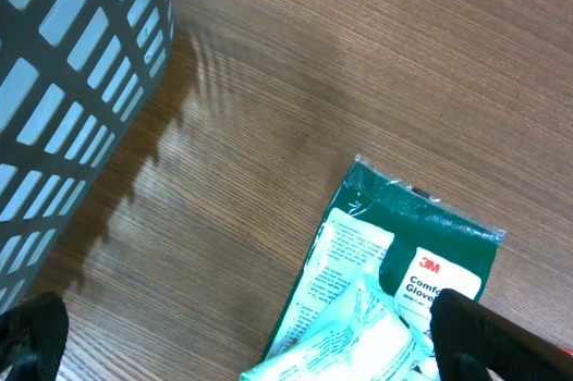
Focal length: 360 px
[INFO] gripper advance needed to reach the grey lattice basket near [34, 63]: 2.2 in.
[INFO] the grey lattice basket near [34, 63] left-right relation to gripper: Left.
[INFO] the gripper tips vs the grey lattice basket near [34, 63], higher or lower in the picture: Lower.
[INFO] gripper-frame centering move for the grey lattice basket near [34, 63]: 2.9 in to the left / 2.2 in up.
